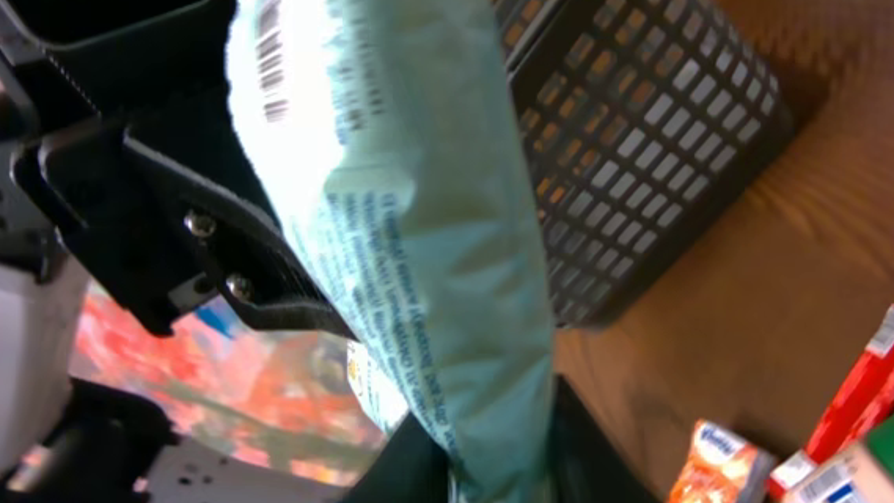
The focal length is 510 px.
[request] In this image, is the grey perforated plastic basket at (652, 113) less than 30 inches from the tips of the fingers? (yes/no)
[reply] yes
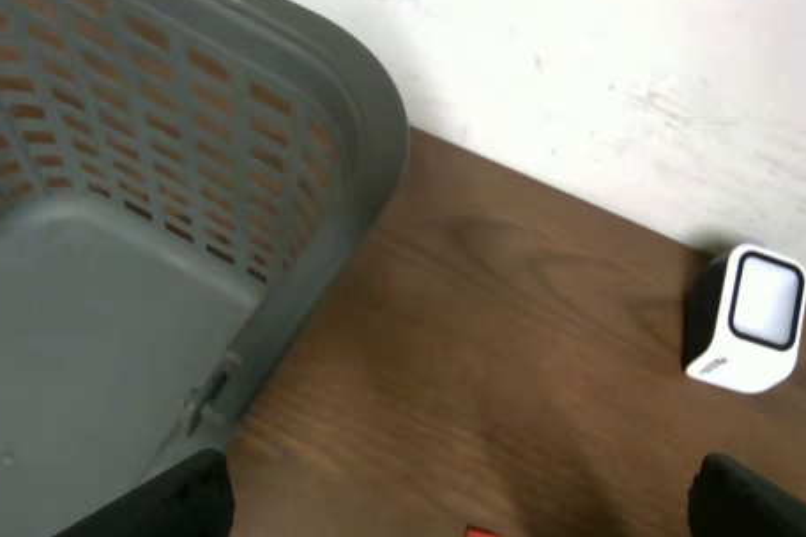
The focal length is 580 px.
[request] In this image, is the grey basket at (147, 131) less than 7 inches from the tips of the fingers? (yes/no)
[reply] no
